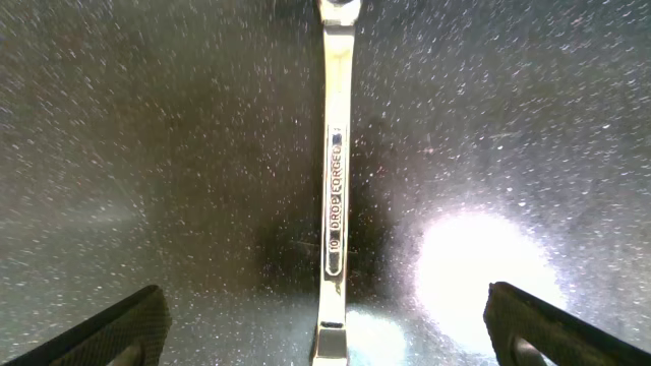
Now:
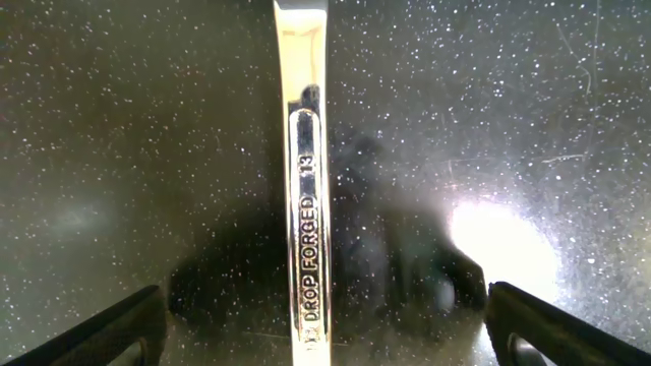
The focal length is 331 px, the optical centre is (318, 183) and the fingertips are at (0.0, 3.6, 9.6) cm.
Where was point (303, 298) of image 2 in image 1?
[330, 211]
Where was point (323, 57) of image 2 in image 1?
[350, 67]
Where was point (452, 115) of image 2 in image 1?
[430, 105]
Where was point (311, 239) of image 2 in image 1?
[338, 173]
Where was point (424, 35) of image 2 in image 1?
[413, 54]
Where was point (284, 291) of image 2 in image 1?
[317, 212]
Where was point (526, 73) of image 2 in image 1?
[478, 80]
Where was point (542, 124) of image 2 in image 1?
[489, 113]
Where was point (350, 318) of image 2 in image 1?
[359, 235]
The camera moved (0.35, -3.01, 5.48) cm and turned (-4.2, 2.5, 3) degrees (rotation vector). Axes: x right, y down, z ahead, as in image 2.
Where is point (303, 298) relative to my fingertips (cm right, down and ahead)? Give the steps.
Same point in image 1: (330, 211)
Lens distortion: small
With the camera's turn undone = (330, 211) rotated by (4.2, -2.5, -3) degrees = (316, 186)
Disparity in y = 186 - 298 = -112 px
Pixels from centre = 186 - 183 = 3 px
Depth = (focal length * move down - pixels from centre * move ahead) / disparity = (331 * (-3.01) - 3 * 5.48) / (-112) = (-996.31 - 16.44) / (-112) = -1012.75 / (-112) = 9.0 cm
Right of the camera = (x - centre x) * depth / focal length = (303 - 318) * 9.0 / 331 = -0.4 cm
Down from the camera = (y - centre y) * depth / focal length = (298 - 183) * 9.0 / 331 = 3.1 cm
From the fingertips = (right, down, depth) - fingertips = (-0.4, 3.1, 9.0) - (0.0, 3.6, 9.6) = (-0.4, -0.5, -0.6) cm
Between the fingers? yes
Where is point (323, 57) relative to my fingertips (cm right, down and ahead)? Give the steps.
Same point in image 1: (350, 67)
Lens distortion: small
With the camera's turn undone = (350, 67) rotated by (4.2, -2.5, -3) degrees = (329, 38)
Disparity in y = 38 - 57 = -19 px
Pixels from centre = 38 - 183 = -145 px
Depth = (focal length * move down - pixels from centre * move ahead) / disparity = (331 * (-3.01) - (-145) * 5.48) / (-19) = (-996.31 - (-794.6)) / (-19) = -201.71 / (-19) = 10.6 cm
Right of the camera = (x - centre x) * depth / focal length = (323 - 318) * 10.6 / 331 = 0.2 cm
Down from the camera = (y - centre y) * depth / focal length = (57 - 183) * 10.6 / 331 = -4.0 cm
From the fingertips = (right, down, depth) - fingertips = (0.2, -4.0, 10.6) - (0.0, 3.6, 9.6) = (0.2, -7.6, 1.0) cm
Between the fingers? no
